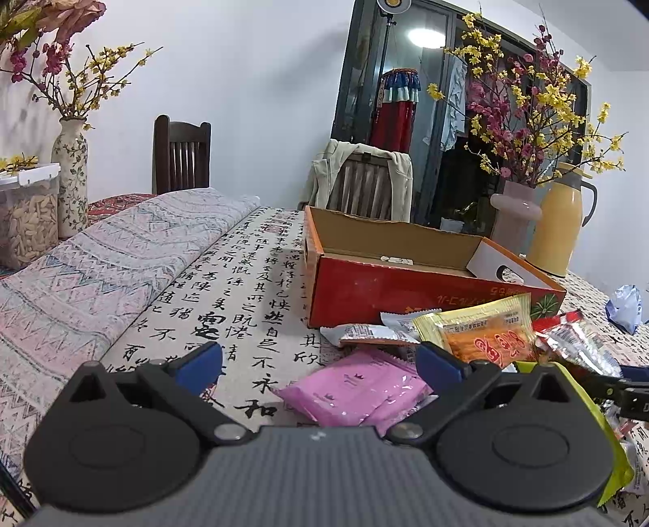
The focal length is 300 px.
In the depth comparison of the pink packet near (357, 389) and the orange-and-yellow packet near (487, 333), the closer one is the pink packet.
Between the white-and-silver sachet near (365, 333) and the spot at pixel (158, 167), the more distant from the lens is the spot at pixel (158, 167).
The distance of the floral vase near (70, 178) from the pink packet near (357, 389) is about 49.2 cm.
Going straight from the open red cardboard box near (406, 284) to the white-and-silver sachet near (365, 333) covers 7.2 cm.
Depth-wise, of the floral vase near (70, 178) and the open red cardboard box near (406, 284), the nearer is the open red cardboard box.
The offset in depth of the spot at pixel (269, 166) relative to the spot at pixel (476, 293) is 157.9 cm.
Along the camera's viewing axis, the counter near (252, 292) is 32.4 cm out.
